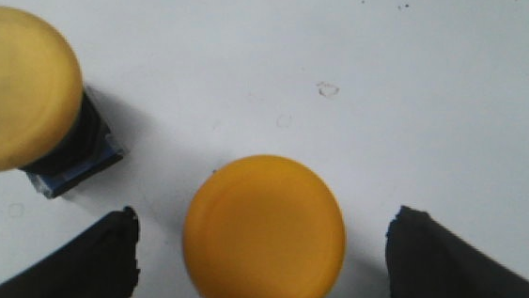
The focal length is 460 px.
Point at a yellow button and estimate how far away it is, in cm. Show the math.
Pixel: (23, 70)
Edge pixels: (23, 11), (23, 164)
Apparent size = 164 - 11 = 153 px
Actual size: about 3.5 cm
Distance from the camera = focal length * actual size / apparent size = 460 * 3.5 / 153 = 10.5 cm
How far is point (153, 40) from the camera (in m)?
0.19
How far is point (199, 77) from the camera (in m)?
0.19
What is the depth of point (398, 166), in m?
0.20
